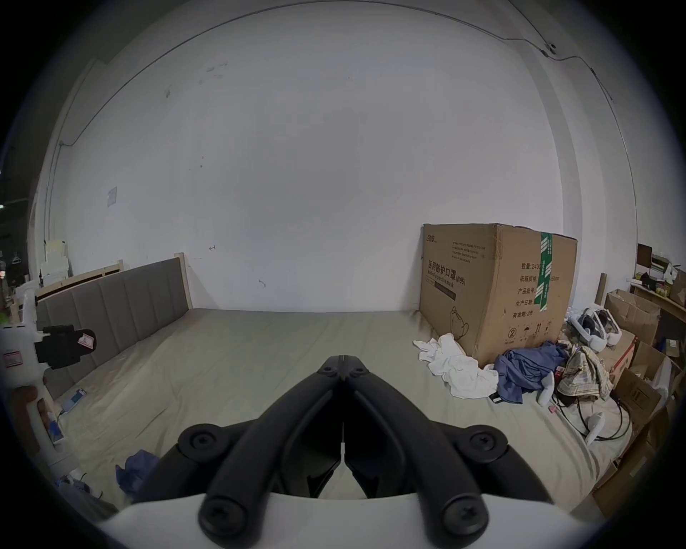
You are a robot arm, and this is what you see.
Input: The spot at pixel (242, 312) nearer to the lens than the spot at pixel (303, 342)? (yes/no)
Output: no
Input: Calculate the distance from the spot at pixel (423, 349) to the spot at pixel (303, 342).
Output: approx. 0.486 meters
Input: Is the spot at pixel (359, 172) less than 0.6 meters from the camera? (yes/no)
Output: no
Input: How far does the camera sit from the spot at pixel (383, 258)?
Output: approx. 1.102 meters
